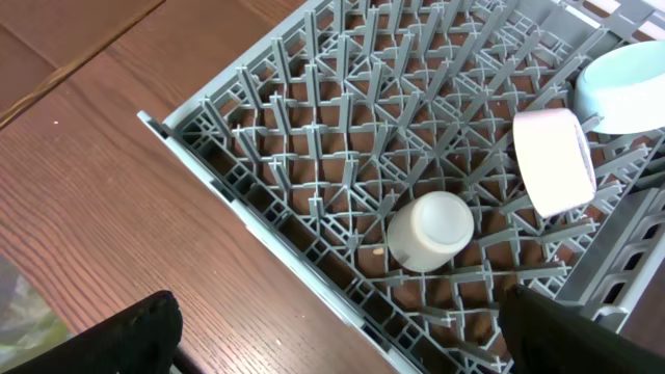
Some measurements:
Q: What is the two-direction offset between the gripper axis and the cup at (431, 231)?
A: 8.5 centimeters right, 9.2 centimeters down.
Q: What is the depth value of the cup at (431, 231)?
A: Roughly 29.5 centimeters.
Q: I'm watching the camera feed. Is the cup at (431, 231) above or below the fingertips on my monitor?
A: Above.
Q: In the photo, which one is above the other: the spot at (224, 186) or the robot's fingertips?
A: The spot at (224, 186).
